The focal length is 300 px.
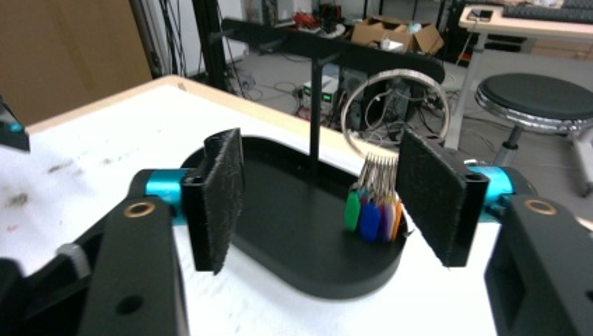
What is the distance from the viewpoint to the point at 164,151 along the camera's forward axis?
0.476 m

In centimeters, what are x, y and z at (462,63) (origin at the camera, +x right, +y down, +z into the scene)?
(133.9, -84.3, 242.2)

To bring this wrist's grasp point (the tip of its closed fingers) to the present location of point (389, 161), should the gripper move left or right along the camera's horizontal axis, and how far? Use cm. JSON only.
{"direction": "right", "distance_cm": 7.8}

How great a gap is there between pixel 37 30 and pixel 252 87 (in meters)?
1.187

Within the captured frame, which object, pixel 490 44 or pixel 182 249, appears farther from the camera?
pixel 490 44

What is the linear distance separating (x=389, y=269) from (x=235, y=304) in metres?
0.145

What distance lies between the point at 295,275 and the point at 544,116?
878 mm

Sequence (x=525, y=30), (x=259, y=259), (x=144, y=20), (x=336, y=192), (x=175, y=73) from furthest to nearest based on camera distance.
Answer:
(x=144, y=20) → (x=175, y=73) → (x=525, y=30) → (x=336, y=192) → (x=259, y=259)

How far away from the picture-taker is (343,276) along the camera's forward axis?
0.294 m

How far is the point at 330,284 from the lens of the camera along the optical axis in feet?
0.861

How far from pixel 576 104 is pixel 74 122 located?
119.8cm

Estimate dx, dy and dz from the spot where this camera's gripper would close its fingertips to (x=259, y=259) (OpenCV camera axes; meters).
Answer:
(-0.045, 0.082, 0.190)

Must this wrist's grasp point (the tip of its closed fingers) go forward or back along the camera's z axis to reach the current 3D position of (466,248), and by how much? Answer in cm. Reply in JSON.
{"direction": "back", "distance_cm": 2.9}

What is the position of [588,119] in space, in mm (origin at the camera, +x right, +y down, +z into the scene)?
(756, -126, 780)

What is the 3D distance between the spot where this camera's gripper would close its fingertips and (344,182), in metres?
0.280

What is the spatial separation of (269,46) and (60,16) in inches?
68.75

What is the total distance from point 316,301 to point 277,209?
0.125m

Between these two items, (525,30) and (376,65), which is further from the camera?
(525,30)

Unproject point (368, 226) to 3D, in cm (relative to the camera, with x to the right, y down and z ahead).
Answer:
(7.6, 6.0, 31.7)

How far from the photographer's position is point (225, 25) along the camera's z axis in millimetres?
342

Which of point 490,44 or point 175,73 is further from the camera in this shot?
point 490,44

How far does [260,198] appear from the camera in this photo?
1.270 feet

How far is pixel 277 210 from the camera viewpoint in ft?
1.210

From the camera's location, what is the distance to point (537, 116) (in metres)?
0.805

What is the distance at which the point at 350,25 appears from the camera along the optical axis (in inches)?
114.96

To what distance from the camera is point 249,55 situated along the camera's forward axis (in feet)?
8.912

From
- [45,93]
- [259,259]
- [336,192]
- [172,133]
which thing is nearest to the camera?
[259,259]
